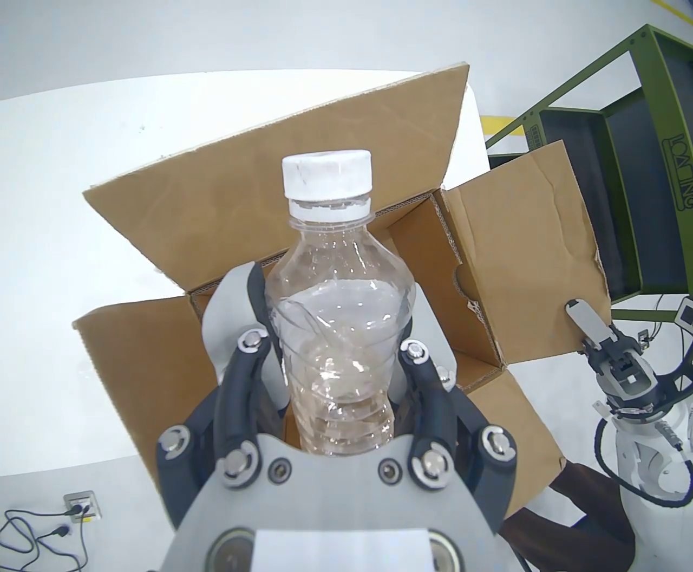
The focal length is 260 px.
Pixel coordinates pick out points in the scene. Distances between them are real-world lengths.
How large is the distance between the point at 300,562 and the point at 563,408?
6.280ft

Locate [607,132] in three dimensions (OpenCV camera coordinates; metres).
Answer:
(0.972, -0.561, 0.832)

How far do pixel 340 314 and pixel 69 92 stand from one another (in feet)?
1.608

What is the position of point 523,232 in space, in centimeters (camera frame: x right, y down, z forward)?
(19.8, -6.0, 26.7)

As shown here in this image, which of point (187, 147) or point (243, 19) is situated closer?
point (187, 147)

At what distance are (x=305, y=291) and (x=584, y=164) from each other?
48.92 inches

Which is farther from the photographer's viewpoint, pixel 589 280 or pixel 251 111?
pixel 251 111

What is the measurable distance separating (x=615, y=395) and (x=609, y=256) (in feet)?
3.144

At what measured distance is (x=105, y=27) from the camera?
0.862m

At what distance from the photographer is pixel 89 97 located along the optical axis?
0.307 metres

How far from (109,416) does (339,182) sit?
458 millimetres

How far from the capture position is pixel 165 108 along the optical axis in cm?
33.2

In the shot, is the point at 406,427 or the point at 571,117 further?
the point at 571,117

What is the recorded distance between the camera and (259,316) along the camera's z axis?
0.101m

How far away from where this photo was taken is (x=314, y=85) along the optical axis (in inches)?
15.35

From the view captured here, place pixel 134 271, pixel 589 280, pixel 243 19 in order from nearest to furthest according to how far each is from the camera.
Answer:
pixel 589 280 → pixel 134 271 → pixel 243 19

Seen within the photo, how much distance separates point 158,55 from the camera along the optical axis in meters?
0.907

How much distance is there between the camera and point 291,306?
95 millimetres

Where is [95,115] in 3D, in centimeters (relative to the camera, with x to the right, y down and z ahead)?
(-31.7, -22.8, 31.0)

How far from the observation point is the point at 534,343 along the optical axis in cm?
29.7

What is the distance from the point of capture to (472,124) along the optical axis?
506mm

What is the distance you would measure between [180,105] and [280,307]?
0.400 meters

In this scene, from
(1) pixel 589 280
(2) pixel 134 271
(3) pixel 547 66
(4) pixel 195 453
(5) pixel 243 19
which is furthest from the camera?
(3) pixel 547 66
